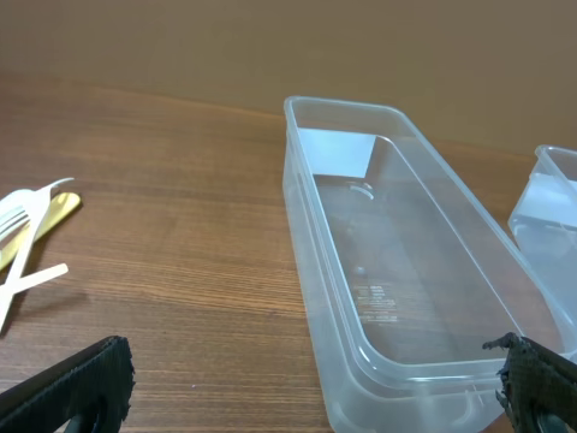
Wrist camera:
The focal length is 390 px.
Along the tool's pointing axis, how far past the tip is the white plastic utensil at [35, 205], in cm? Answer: 22.6 centimetres.
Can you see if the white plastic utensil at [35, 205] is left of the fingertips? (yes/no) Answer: Yes.
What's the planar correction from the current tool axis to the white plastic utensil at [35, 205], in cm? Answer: Left: 24.0 centimetres, down: 6.2 centimetres.
